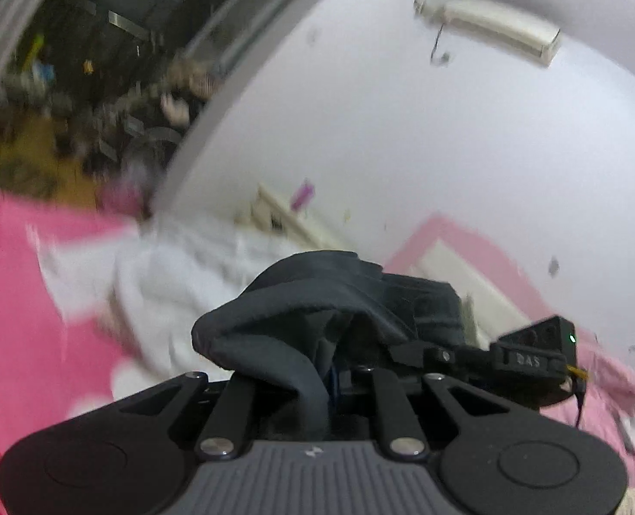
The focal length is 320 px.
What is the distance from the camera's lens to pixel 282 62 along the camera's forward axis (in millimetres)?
1511

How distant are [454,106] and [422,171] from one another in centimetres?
49.0

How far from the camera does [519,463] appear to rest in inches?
1.79

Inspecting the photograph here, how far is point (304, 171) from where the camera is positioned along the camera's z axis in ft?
6.606

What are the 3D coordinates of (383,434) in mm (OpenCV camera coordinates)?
(15, 38, 61)

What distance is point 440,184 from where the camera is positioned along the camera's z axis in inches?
63.69

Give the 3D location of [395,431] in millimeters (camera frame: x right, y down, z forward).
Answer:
(17, 38, 62)

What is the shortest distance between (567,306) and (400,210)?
40.78 inches

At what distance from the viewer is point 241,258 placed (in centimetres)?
54.5

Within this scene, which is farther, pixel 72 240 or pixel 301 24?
pixel 301 24

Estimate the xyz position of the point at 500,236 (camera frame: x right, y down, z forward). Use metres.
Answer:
(0.910, -0.115, 1.415)

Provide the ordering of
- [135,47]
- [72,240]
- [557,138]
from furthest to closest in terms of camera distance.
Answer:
[135,47] > [557,138] > [72,240]

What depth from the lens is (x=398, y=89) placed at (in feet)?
6.101

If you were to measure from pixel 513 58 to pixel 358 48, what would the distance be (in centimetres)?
102.5

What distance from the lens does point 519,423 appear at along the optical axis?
0.059 m

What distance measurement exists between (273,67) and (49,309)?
1.617m

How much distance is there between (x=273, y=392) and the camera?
3.47 inches

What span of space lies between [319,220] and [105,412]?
1.975 metres

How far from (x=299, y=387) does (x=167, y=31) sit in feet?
11.619

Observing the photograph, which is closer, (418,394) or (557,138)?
(418,394)

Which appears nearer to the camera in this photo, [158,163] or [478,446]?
[478,446]

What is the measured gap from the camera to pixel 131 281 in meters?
0.398

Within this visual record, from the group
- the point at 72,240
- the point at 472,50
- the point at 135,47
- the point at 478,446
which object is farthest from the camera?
the point at 135,47
